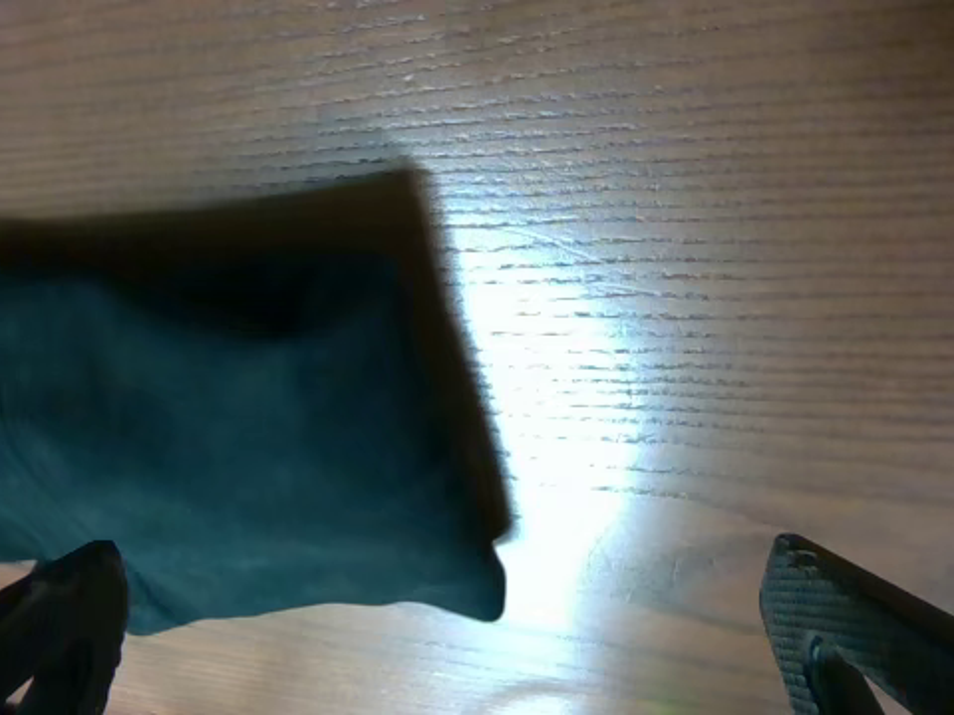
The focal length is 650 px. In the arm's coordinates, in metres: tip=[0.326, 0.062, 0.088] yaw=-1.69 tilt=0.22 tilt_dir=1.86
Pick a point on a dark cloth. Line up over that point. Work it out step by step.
Dark cloth: at (187, 416)
Going straight down, the gripper lands at: (514, 304)
Error right in the picture ≈ -0.076 m
Error up in the picture ≈ -0.017 m
Picture right, in the arm's axes = (cos(yaw), sin(yaw)) = (cos(-1.69), sin(-1.69)) = (-0.119, -0.993)
Picture up, in the arm's axes = (-sin(yaw), cos(yaw)) = (0.993, -0.119)
Move = error right × picture right + error up × picture up = -0.076 × (-0.119, -0.993) + (-0.017) × (0.993, -0.119) = (-0.008, 0.077) m
Goal = tip + move = (0.326, 0.062) + (-0.008, 0.077) = (0.318, 0.139) m
Distance to move = √((-0.008)² + 0.077²) = 0.077 m
Already lined up (within 0.02 m)? 0.077 ≥ 0.02, so no
